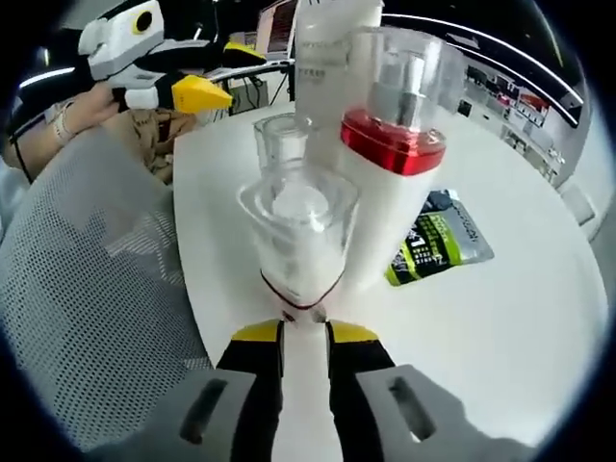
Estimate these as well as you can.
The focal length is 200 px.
[INFO] the point at <168, 285> distance from the point at <364, 126> (cm): 20.6
[INFO] depth at the point at <168, 285> (cm): 16.2
[INFO] the point at <155, 160> distance to camera (cm): 52.6
[INFO] closer to viewer the point at <323, 68> vs the point at <240, 241>: point at <323, 68>
[INFO] camera range gap the point at <438, 259> over the point at <296, 377> (cm): 5.5
[INFO] spatial distance the point at <296, 377> to the point at <438, 259> (cm): 16.4
